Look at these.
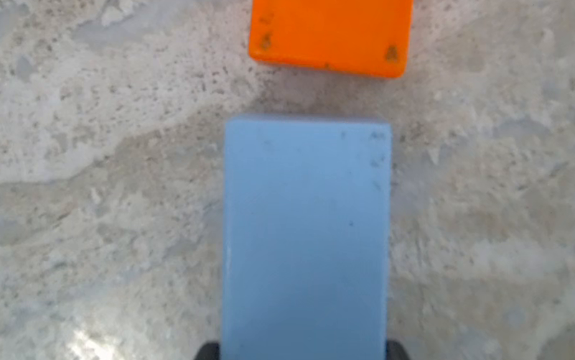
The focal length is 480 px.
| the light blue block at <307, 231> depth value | 8.7 centimetres. |
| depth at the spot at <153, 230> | 10.4 centimetres. |
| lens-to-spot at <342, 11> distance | 8.2 centimetres. |
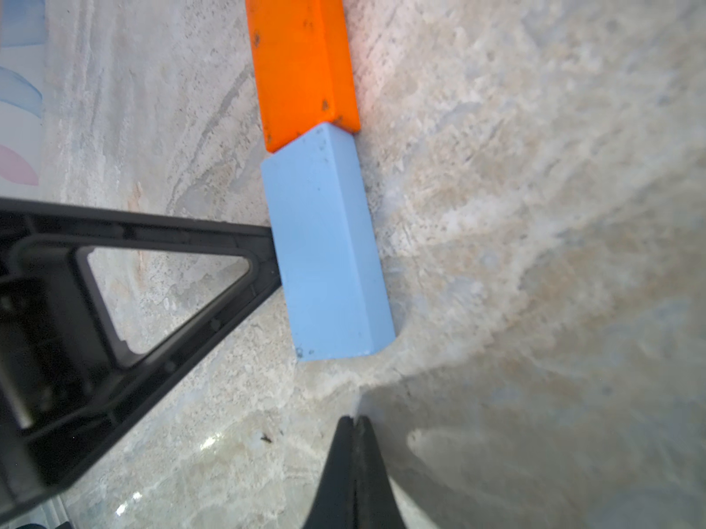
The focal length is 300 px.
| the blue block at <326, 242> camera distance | 8.3 centimetres. |
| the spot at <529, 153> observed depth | 6.8 centimetres. |
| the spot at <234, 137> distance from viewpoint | 12.4 centimetres. |
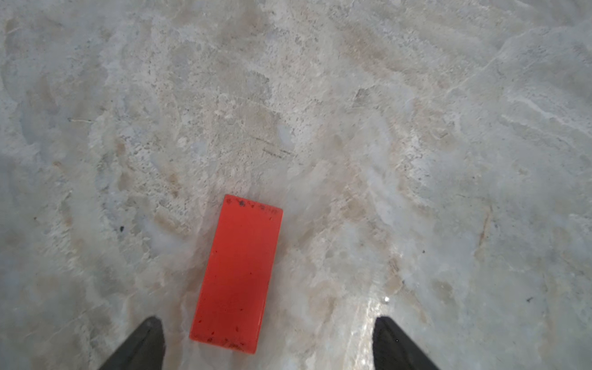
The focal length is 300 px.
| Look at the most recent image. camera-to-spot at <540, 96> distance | 22.0 centimetres. |
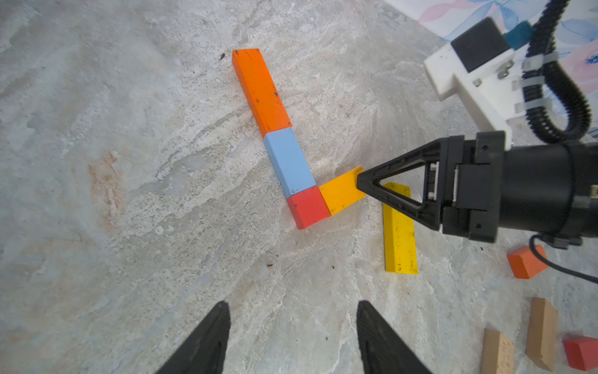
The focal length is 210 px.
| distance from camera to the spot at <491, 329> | 24.0 centimetres. |
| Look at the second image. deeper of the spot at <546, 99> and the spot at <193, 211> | The spot at <193, 211>. |
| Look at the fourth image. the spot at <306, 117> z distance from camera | 23.5 centimetres. |
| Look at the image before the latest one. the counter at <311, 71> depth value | 18.5 centimetres. |
